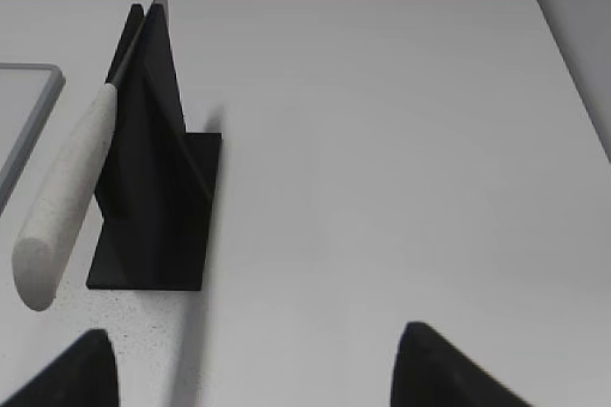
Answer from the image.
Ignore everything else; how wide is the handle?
0.021 m.

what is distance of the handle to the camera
0.248 m.

